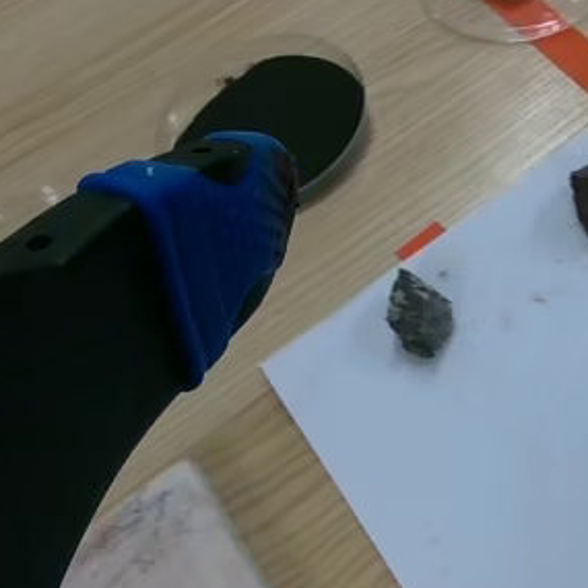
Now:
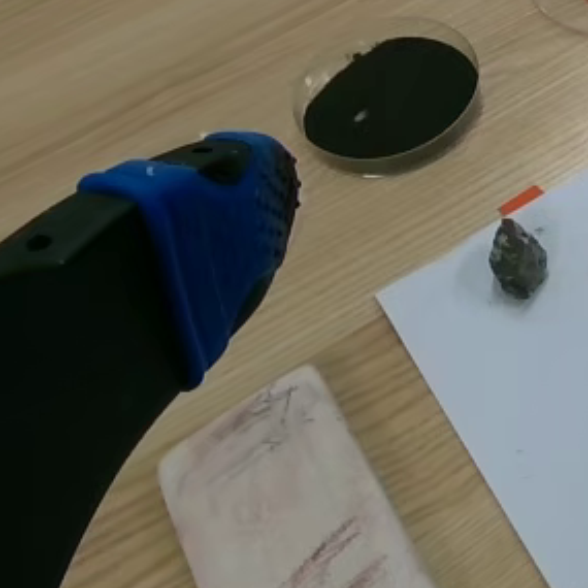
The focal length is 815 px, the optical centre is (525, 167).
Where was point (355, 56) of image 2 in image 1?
[227, 81]
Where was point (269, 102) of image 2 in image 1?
[128, 143]
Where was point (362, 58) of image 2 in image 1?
[234, 84]
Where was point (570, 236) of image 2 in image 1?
[478, 278]
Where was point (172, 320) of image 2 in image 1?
on the gripper
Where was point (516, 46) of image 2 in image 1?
[408, 60]
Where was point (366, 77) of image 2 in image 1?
[240, 106]
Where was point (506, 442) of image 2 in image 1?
[417, 530]
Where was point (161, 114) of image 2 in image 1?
[5, 163]
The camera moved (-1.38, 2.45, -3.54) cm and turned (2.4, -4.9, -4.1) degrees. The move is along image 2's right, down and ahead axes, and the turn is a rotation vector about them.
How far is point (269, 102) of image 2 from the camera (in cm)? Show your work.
Same point in image 1: (128, 143)
Lens distortion: small
With the camera's turn undone = (128, 143) rotated by (-2.4, 4.9, 4.1) degrees = (213, 153)
Parallax in x = 213 - 269 = -56 px
Pixels from centre = 213 - 525 = -312 px
Depth = (focal length * move right - pixels from centre * move ahead) / parallax = (815 * (-1.38) - (-312) * (-3.54)) / (-56) = (-1124.7 - 1104.48) / (-56) = -2229.18 / (-56) = 39.8 cm
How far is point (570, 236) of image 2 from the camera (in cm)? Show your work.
Same point in image 1: (478, 278)
Lens distortion: small
With the camera's turn undone = (478, 278) rotated by (-2.4, 4.9, 4.1) degrees = (539, 312)
Parallax in y = 312 - 236 = 76 px
Pixels from centre = 312 - 167 = 145 px
Depth = (focal length * move down - pixels from centre * move ahead) / parallax = (815 * 2.45 - 145 * (-3.54)) / 76 = (1996.75 - (-513.3)) / 76 = 2510.05 / 76 = 33.0 cm
